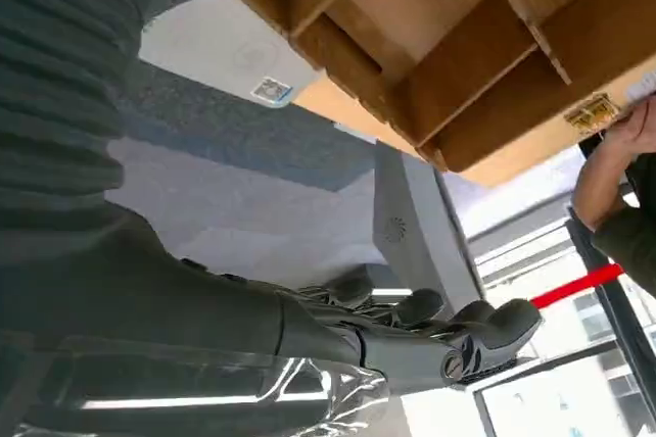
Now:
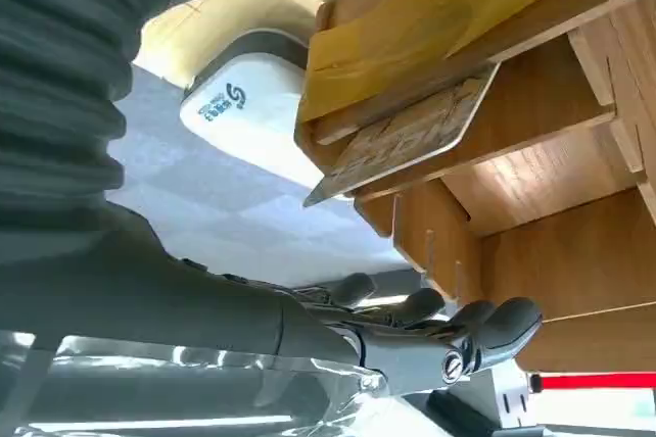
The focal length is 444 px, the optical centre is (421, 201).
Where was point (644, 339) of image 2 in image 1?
[529, 109]
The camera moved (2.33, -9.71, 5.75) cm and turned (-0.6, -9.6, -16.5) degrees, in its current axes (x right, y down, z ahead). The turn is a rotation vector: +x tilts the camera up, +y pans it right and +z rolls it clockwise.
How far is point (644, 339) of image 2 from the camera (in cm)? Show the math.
In image 1: (529, 109)
Lens distortion: small
Corrected for the turn = (529, 109) rotated by (0.6, 9.6, 16.5) degrees = (636, 146)
Parallax in y = 146 - 339 = -193 px
Pixels from centre = 146 - 201 = -55 px
Depth = (focal length × move down - pixels from centre × move ahead) / parallax = (444 × (-9.71) - (-55) × 5.75) / (-193) = (-4311.24 - (-316.25)) / (-193) = -3994.99 / (-193) = 20.7 cm
